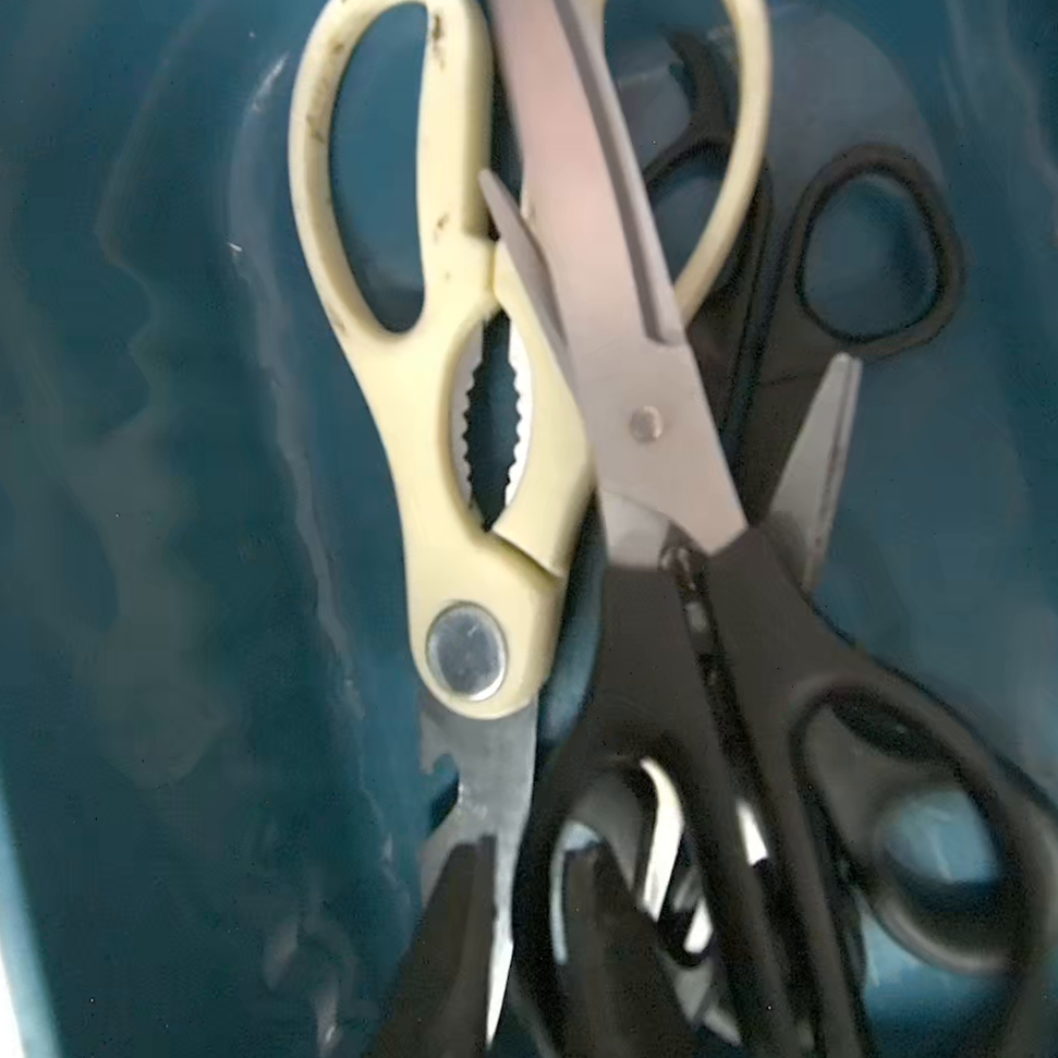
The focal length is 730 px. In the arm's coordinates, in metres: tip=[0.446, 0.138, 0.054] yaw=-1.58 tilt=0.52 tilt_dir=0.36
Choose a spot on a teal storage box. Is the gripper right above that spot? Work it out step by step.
Teal storage box: at (39, 381)
Going straight down, the gripper lands at: (530, 859)
Gap right in the image ~ -0.064 m
Gap up in the image ~ 0.059 m
Image right, in the arm's axes = (cos(yaw), sin(yaw)) = (cos(-1.58), sin(-1.58)) = (-0.009, -1.000)
Image up, in the arm's axes = (-sin(yaw), cos(yaw)) = (1.000, -0.009)
Move = gap right * image right + gap up * image up = -0.064 * (-0.009, -1.000) + 0.059 * (1.000, -0.009) = (0.060, 0.063) m
Target = tip + move = (0.446, 0.138) + (0.060, 0.063) = (0.506, 0.201) m
Length of the move = sqrt(0.060**2 + 0.063**2) = 0.087 m
Lined up (within 0.02 m)? 0.087 >= 0.02, so no
